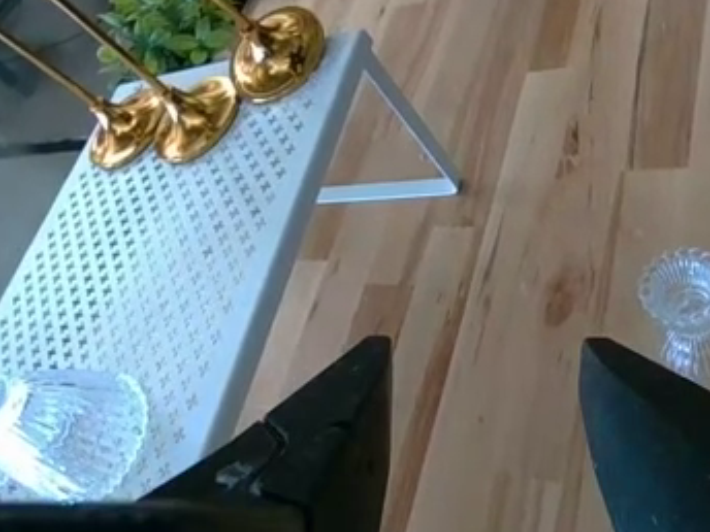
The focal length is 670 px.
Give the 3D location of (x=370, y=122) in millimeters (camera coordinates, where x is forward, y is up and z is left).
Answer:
(598, 128, -15)

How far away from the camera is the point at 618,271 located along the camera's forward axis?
401 mm

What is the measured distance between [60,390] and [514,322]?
263 mm

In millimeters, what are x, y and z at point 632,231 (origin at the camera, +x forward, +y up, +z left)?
(408, 22, -176)

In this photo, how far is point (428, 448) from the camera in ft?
1.35

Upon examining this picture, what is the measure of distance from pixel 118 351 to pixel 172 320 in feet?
0.12

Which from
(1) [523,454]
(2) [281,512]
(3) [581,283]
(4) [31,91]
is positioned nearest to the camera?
(2) [281,512]

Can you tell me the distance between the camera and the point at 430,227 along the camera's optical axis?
1.641 feet

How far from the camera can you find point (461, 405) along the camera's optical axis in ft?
1.36

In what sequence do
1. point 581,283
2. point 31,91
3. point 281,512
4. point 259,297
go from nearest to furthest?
point 281,512 < point 259,297 < point 581,283 < point 31,91

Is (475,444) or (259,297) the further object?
(475,444)

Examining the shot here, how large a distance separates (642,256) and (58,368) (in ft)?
1.14

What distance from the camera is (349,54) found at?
1.272 feet

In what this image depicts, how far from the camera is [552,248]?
43.4 centimetres

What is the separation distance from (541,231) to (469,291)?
0.06 metres

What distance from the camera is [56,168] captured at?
116.49 inches

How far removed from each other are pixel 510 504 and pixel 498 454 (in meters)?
0.03

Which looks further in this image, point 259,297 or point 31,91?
point 31,91

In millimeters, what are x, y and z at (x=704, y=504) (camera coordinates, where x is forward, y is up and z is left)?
(63, -24, -35)

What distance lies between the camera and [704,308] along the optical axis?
0.28m

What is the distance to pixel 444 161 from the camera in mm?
485

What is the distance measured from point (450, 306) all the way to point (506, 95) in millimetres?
187

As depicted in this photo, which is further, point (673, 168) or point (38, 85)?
point (38, 85)
